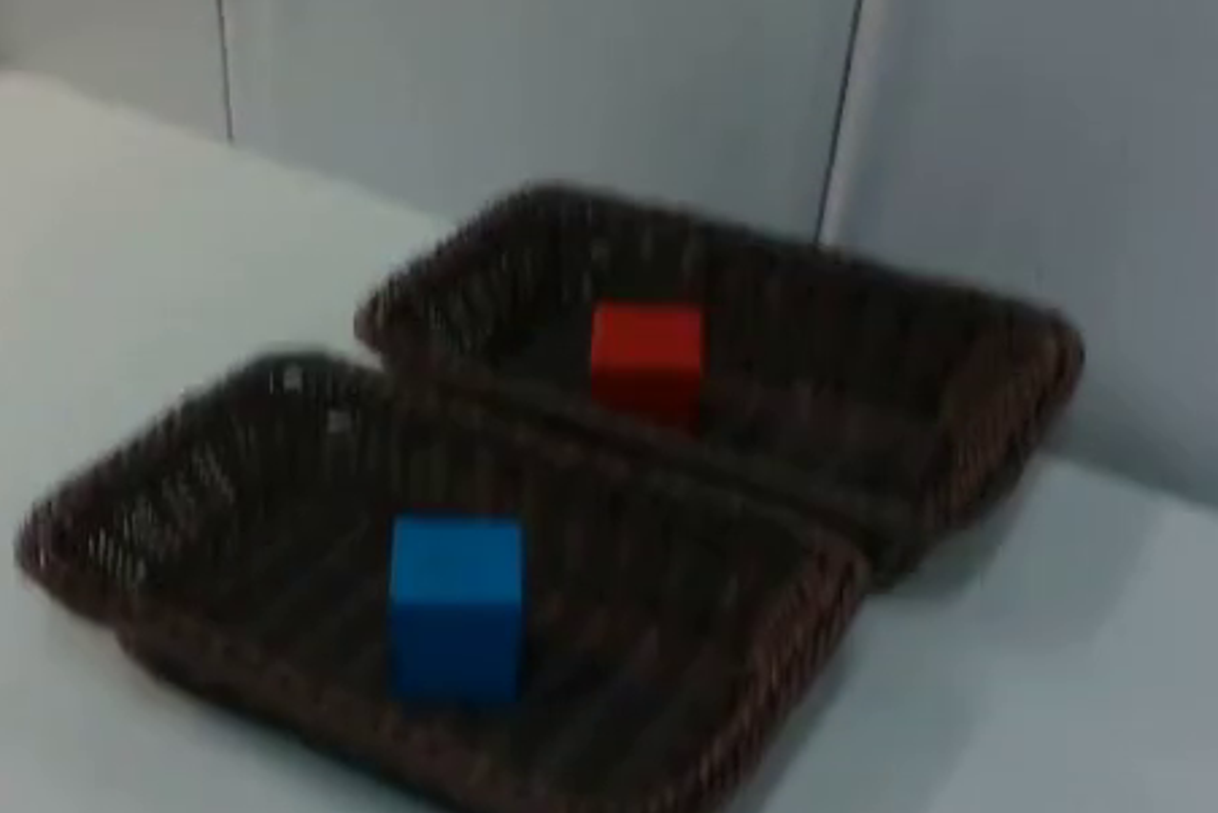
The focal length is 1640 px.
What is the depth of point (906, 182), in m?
0.78
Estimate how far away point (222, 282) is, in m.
0.91
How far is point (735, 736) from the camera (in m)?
0.54
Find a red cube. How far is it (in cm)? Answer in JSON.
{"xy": [649, 347], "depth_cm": 72.3}
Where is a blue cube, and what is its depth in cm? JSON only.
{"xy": [457, 568], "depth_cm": 60.8}
